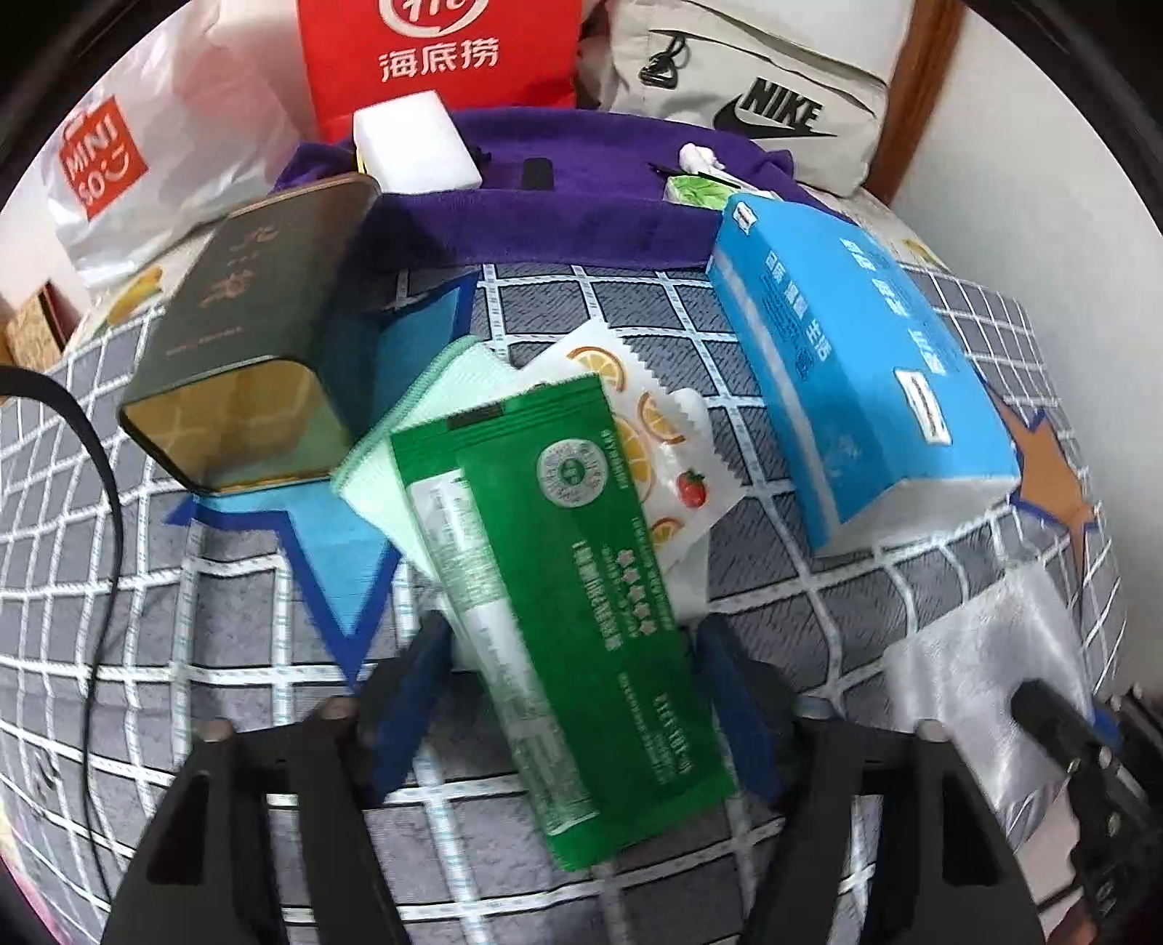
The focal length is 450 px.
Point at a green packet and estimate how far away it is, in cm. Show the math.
Pixel: (522, 496)
Edge pixels: (474, 655), (666, 592)
Apparent span = sqrt((666 - 474)^2 + (655 - 592)^2) = 202 px
True span: about 4.9 cm
Distance from the camera = focal length * true span / apparent span = 450 * 4.9 / 202 = 10.9 cm
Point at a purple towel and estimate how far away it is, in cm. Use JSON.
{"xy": [603, 211], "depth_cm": 17.4}
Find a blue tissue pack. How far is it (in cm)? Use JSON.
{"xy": [894, 441], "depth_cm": 10.0}
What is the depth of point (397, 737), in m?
0.073
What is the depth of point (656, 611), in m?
0.107
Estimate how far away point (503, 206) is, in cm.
16.8
